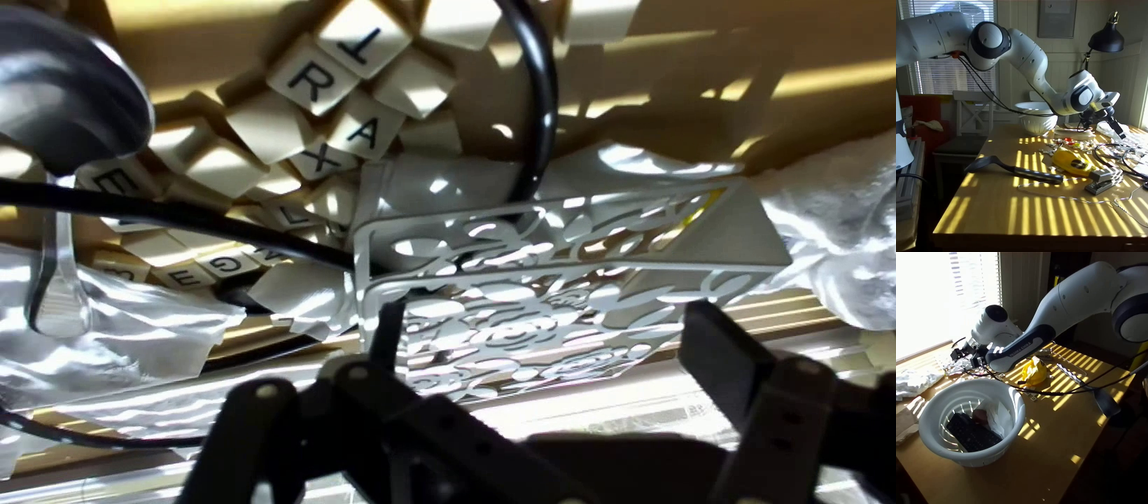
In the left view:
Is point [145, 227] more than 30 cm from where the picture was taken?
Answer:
no
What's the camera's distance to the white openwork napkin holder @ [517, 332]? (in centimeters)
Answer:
22.0
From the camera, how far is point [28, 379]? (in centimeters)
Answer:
26.2
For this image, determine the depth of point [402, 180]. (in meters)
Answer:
0.175
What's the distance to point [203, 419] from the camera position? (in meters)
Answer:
0.367
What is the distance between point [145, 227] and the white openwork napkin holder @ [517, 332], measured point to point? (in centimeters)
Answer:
14.8
